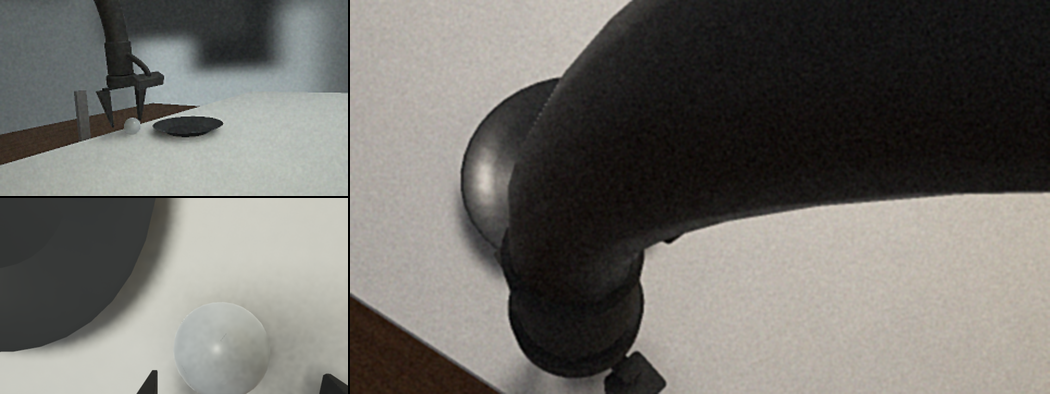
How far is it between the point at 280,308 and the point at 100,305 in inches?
3.42

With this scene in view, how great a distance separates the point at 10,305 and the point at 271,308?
0.13m

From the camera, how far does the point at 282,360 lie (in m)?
0.15

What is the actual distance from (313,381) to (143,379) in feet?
0.32

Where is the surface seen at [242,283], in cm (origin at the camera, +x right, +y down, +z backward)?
(3.3, -0.6, -13.3)

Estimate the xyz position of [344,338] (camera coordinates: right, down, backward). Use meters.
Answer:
(0.087, 0.021, -0.140)

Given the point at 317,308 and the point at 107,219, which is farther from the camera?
the point at 317,308

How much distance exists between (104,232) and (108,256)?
0.033ft

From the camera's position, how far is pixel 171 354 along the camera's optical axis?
0.15m

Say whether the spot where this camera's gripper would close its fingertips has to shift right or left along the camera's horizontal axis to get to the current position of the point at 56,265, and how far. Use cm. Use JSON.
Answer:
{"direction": "left", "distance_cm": 8.5}

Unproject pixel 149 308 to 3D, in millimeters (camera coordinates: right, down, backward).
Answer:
(-13, 6, -143)

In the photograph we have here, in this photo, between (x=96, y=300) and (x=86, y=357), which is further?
(x=86, y=357)

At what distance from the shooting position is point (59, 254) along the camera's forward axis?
0.13m

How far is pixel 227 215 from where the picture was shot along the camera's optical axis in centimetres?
12.1

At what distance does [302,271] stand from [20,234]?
0.13 metres

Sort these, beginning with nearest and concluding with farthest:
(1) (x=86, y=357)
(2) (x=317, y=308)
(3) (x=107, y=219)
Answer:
1. (3) (x=107, y=219)
2. (2) (x=317, y=308)
3. (1) (x=86, y=357)

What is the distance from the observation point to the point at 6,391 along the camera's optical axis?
179 millimetres

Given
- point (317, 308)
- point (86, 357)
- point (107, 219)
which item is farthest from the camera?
point (86, 357)

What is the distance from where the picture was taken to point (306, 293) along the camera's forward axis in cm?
13.2

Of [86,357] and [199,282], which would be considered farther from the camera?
[86,357]

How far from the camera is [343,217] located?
117mm

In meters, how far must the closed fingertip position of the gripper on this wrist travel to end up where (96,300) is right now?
0.07

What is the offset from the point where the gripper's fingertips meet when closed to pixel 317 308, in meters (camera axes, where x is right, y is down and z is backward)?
(0.041, -0.034, -0.011)

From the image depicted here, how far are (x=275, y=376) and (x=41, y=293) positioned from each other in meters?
0.13

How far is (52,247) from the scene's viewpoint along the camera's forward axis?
0.13 m

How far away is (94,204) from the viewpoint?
0.11 metres
